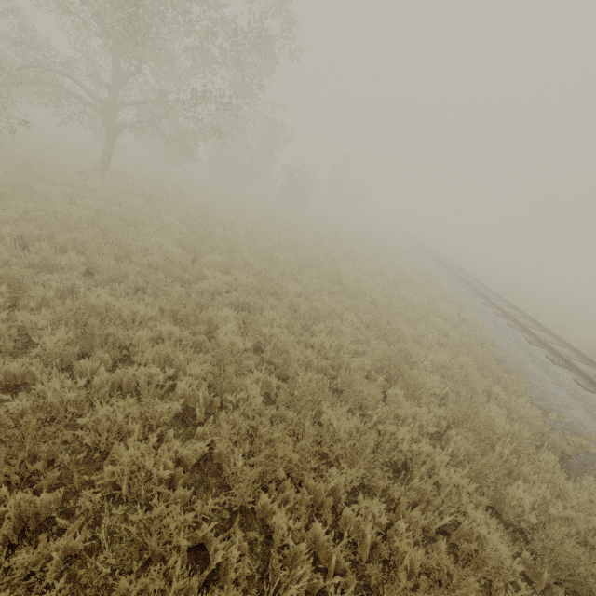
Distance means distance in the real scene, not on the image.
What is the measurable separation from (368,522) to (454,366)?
17.0 ft

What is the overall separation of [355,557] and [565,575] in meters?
2.36

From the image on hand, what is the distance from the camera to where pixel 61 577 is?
7.78 feet

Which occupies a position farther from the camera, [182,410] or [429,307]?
[429,307]

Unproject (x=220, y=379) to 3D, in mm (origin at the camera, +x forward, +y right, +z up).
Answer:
(4625, -1207, -1265)

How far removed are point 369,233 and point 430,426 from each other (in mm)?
24512

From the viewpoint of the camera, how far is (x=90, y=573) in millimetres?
2445

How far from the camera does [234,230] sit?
513 inches

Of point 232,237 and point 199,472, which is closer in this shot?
point 199,472

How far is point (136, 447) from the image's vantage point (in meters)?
2.79

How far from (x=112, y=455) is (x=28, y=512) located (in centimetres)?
66

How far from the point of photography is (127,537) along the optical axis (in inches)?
107

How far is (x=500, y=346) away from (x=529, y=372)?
139 centimetres

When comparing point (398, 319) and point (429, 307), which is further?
point (429, 307)

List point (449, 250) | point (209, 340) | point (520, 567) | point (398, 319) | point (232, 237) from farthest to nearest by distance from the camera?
1. point (449, 250)
2. point (232, 237)
3. point (398, 319)
4. point (209, 340)
5. point (520, 567)

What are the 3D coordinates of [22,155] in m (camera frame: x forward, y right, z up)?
(12.33, -11.38, 5.88)

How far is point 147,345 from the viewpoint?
4688 mm

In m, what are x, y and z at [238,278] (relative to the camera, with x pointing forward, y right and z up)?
(7.79, -1.55, 0.50)

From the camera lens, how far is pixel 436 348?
7773 millimetres

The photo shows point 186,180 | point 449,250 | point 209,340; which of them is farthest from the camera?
point 449,250

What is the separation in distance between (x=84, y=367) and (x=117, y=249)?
4.16 meters

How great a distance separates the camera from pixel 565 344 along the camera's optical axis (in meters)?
11.1

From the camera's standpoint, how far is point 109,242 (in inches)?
296
